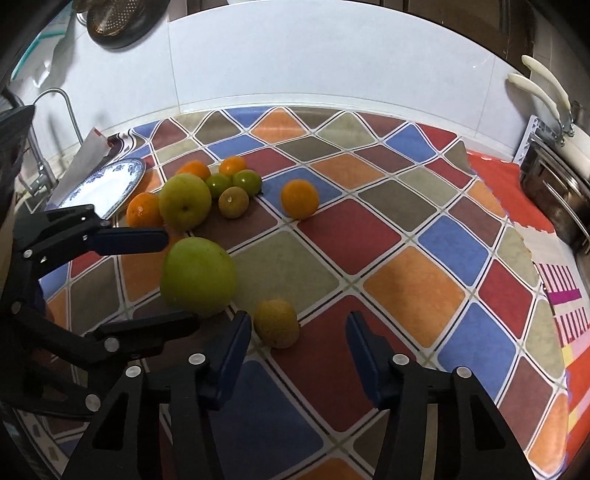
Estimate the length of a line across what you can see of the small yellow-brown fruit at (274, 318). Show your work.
Physical size ≈ 2.9 cm
Endpoints: (269, 299), (283, 348)
Size in pixels = √((283 - 269)² + (348 - 299)²) = 51 px
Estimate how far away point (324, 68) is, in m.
0.276
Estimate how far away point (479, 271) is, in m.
0.163
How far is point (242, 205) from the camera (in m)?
0.189
